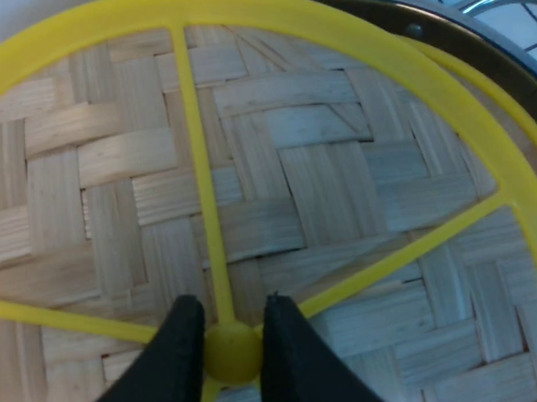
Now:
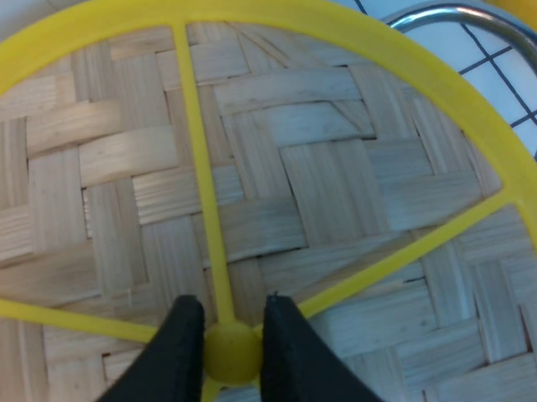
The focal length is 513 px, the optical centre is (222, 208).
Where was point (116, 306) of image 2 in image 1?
moved
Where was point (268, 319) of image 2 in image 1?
on the gripper
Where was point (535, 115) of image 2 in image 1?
out of view
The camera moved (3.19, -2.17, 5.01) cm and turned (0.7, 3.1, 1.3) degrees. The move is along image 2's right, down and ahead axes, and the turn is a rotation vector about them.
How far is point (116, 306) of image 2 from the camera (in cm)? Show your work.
Match in image 1: it moved, so can't triangulate
Estimated depth ≈ 13.7 cm
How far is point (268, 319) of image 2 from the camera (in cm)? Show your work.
Match in image 1: it moves with the camera, so can't triangulate
Estimated depth ≈ 10.5 cm
